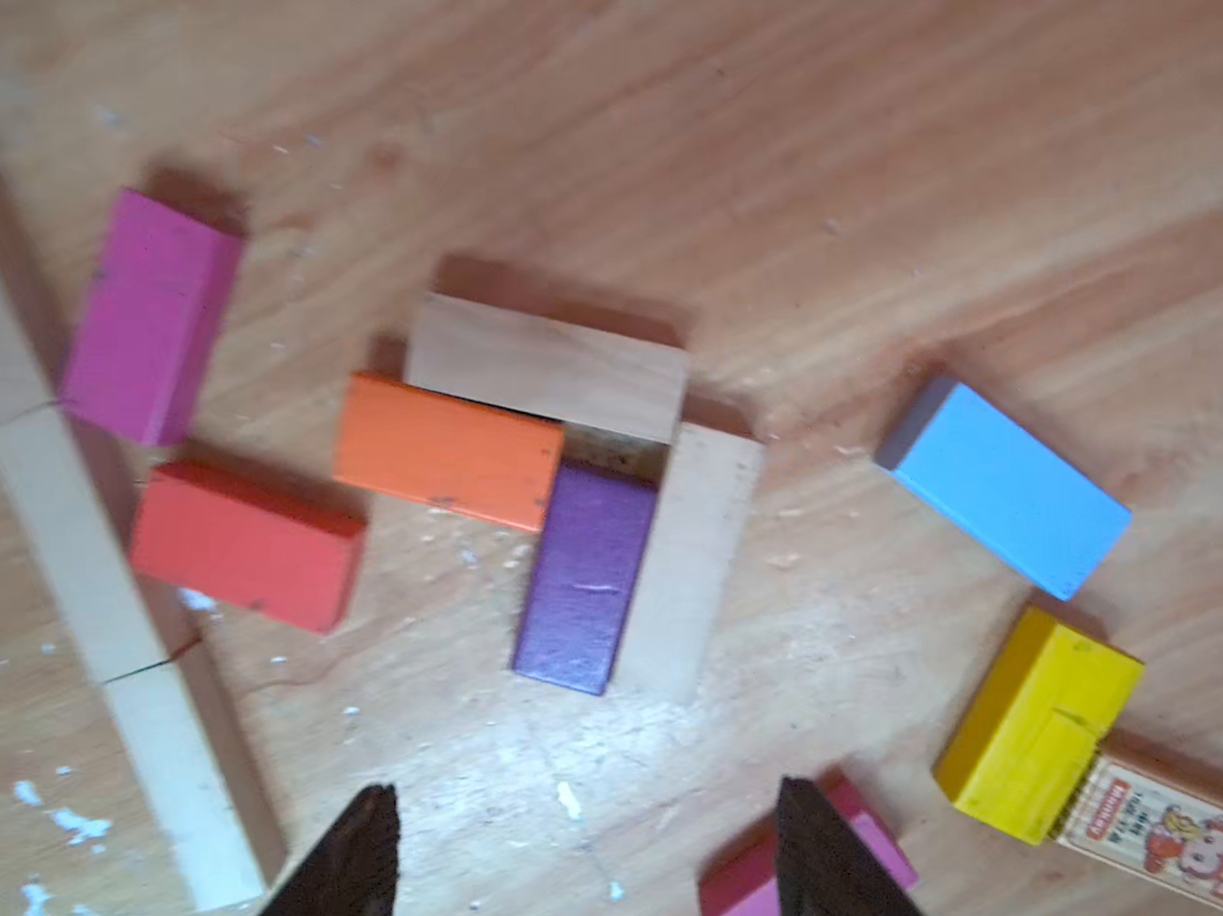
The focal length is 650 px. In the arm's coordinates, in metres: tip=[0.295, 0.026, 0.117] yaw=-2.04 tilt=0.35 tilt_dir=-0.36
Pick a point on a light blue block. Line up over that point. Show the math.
Light blue block: pixel (958, 451)
Where the gripper would land: (607, 605)
Error right in the picture ≈ 0.095 m
Error up in the picture ≈ 0.043 m
Picture right, in the arm's axes = (cos(yaw), sin(yaw)) = (cos(-2.04), sin(-2.04)) = (-0.452, -0.892)
Picture up, in the arm's axes = (-sin(yaw), cos(yaw)) = (0.892, -0.452)
Move = error right × picture right + error up × picture up = 0.095 × (-0.452, -0.892) + 0.043 × (0.892, -0.452) = (-0.005, -0.104) m
Goal = tip + move = (0.295, 0.026) + (-0.005, -0.104) = (0.290, -0.078) m
Distance to move = √((-0.005)² + (-0.104)²) = 0.104 m
Lined up to begin with (within 0.02 m)? 0.104 ≥ 0.02, so no
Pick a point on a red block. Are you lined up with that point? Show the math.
Red block: pixel (228, 540)
Where the gripper would land: (607, 605)
Error right in the picture ≈ -0.109 m
Error up in the picture ≈ 0.015 m
Picture right, in the arm's axes = (cos(yaw), sin(yaw)) = (cos(-2.04), sin(-2.04)) = (-0.452, -0.892)
Picture up, in the arm's axes = (-sin(yaw), cos(yaw)) = (0.892, -0.452)
Move = error right × picture right + error up × picture up = -0.109 × (-0.452, -0.892) + 0.015 × (0.892, -0.452) = (0.063, 0.090) m
Goal = tip + move = (0.295, 0.026) + (0.063, 0.090) = (0.358, 0.116) m
Distance to move = √(0.063² + 0.090²) = 0.110 m
Lined up (within 0.02 m)? 0.110 ≥ 0.02, so no
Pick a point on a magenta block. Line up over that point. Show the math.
Magenta block: pixel (170, 259)
Where the gripper would land: (607, 605)
Error right in the picture ≈ -0.119 m
Error up in the picture ≈ 0.088 m
Picture right, in the arm's axes = (cos(yaw), sin(yaw)) = (cos(-2.04), sin(-2.04)) = (-0.452, -0.892)
Picture up, in the arm's axes = (-sin(yaw), cos(yaw)) = (0.892, -0.452)
Move = error right × picture right + error up × picture up = -0.119 × (-0.452, -0.892) + 0.088 × (0.892, -0.452) = (0.132, 0.066) m
Goal = tip + move = (0.295, 0.026) + (0.132, 0.066) = (0.427, 0.092) m
Distance to move = √(0.132² + 0.066²) = 0.148 m
Lined up to begin with (within 0.02 m)? 0.148 ≥ 0.02, so no
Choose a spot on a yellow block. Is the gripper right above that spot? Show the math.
Yellow block: pixel (1061, 684)
Where the gripper would land: (607, 605)
Error right in the picture ≈ 0.130 m
Error up in the picture ≈ -0.019 m
Picture right, in the arm's axes = (cos(yaw), sin(yaw)) = (cos(-2.04), sin(-2.04)) = (-0.452, -0.892)
Picture up, in the arm's axes = (-sin(yaw), cos(yaw)) = (0.892, -0.452)
Move = error right × picture right + error up × picture up = 0.130 × (-0.452, -0.892) + (-0.019) × (0.892, -0.452) = (-0.076, -0.107) m
Goal = tip + move = (0.295, 0.026) + (-0.076, -0.107) = (0.219, -0.081) m
Distance to move = √((-0.076)² + (-0.107)²) = 0.131 m
Lined up (within 0.02 m)? 0.131 ≥ 0.02, so no
